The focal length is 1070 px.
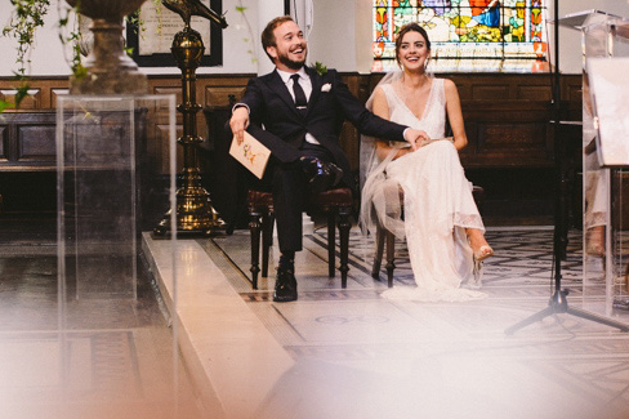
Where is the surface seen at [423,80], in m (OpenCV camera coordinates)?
(0.57, -0.67, 5.58)

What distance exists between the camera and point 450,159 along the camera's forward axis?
4982 mm

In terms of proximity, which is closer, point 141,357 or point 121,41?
point 121,41

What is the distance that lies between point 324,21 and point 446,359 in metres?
8.10

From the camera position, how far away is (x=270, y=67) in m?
8.06

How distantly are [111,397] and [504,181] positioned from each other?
24.9 feet

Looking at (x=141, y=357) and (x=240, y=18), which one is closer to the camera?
(x=141, y=357)

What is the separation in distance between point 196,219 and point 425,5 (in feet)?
17.7

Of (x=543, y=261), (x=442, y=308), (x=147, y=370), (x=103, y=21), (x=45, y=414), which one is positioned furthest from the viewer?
(x=543, y=261)

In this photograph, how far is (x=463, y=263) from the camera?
5.04 meters

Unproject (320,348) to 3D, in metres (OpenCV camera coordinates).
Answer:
(0.02, 0.48, 3.67)

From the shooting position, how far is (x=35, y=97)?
35.3 ft

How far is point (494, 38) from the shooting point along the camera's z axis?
11.9m

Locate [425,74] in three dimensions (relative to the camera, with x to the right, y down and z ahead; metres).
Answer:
(0.59, -0.72, 5.65)

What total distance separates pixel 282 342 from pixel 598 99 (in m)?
1.37

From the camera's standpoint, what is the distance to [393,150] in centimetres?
538

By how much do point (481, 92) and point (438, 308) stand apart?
7.00 meters

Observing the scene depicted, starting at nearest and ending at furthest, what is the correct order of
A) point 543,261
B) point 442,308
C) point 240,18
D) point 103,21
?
point 103,21 → point 442,308 → point 543,261 → point 240,18

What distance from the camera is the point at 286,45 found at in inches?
211

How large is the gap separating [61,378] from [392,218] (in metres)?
2.49

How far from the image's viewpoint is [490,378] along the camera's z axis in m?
3.18

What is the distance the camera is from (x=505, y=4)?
39.3 ft

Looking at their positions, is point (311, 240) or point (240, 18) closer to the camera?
point (311, 240)
